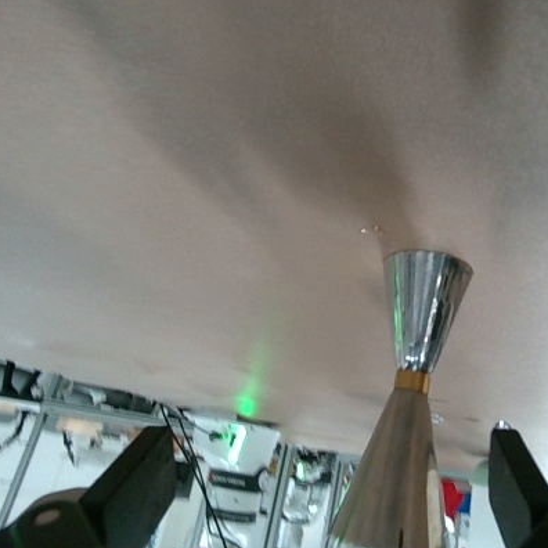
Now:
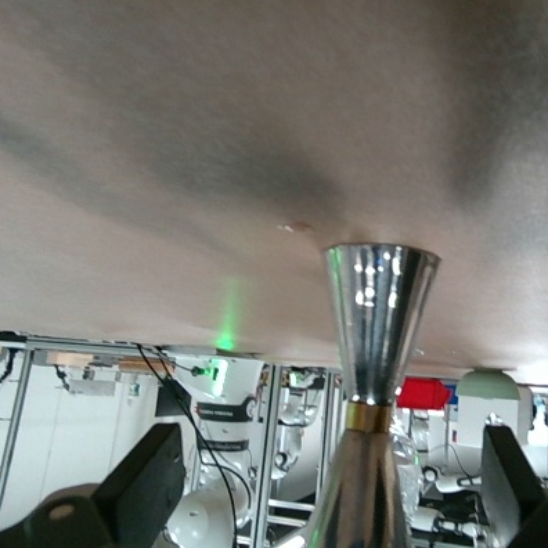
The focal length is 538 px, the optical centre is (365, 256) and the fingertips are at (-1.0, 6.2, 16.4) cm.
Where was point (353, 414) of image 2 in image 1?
[401, 377]
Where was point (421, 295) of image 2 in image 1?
[458, 297]
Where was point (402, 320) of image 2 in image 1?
[441, 313]
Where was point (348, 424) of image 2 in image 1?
[396, 384]
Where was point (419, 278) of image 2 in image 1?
[458, 281]
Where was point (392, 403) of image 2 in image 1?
[431, 373]
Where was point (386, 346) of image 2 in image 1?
[429, 327]
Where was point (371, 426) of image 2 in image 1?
[416, 387]
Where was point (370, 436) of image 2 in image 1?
[415, 395]
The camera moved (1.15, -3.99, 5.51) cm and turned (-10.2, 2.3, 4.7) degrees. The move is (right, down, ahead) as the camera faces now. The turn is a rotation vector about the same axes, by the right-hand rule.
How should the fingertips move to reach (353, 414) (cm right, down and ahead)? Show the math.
Match in image 1: (401, 377)
Lens distortion: small
Without the rotation = (401, 377) rotated by (10.2, -2.3, -4.7) degrees = (384, 277)
Disparity in y = 277 - 414 = -137 px
Pixels from centre = 277 - 256 = 21 px
Depth = (focal length * move down - pixels from centre * move ahead) / disparity = (538 * (-3.99) - 21 * 5.51) / (-137) = (-2146.62 - 115.71) / (-137) = -2262.33 / (-137) = 16.5 cm
Right of the camera = (x - centre x) * depth / focal length = (353 - 365) * 16.5 / 538 = -0.4 cm
Down from the camera = (y - centre y) * depth / focal length = (414 - 256) * 16.5 / 538 = 4.8 cm
From the fingertips = (right, down, depth) - fingertips = (-0.4, 4.8, 16.5) - (-1.0, 6.2, 16.4) = (0.6, -1.4, 0.1) cm
Is that point where the fingertips would close? maybe
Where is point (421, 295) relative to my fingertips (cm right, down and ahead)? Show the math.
Match in image 1: (458, 297)
Lens distortion: small
Without the rotation = (458, 297) rotated by (10.2, -2.3, -4.7) degrees = (435, 194)
Disparity in y = 194 - 295 = -101 px
Pixels from centre = 194 - 256 = -62 px
Depth = (focal length * move down - pixels from centre * move ahead) / disparity = (538 * (-3.99) - (-62) * 5.51) / (-101) = (-2146.62 - (-341.62)) / (-101) = -1805 / (-101) = 17.9 cm
Right of the camera = (x - centre x) * depth / focal length = (421 - 365) * 17.9 / 538 = 1.9 cm
Down from the camera = (y - centre y) * depth / focal length = (295 - 256) * 17.9 / 538 = 1.3 cm
From the fingertips = (right, down, depth) - fingertips = (1.9, 1.3, 17.9) - (-1.0, 6.2, 16.4) = (2.9, -4.9, 1.5) cm
Is that point where the fingertips would close? no
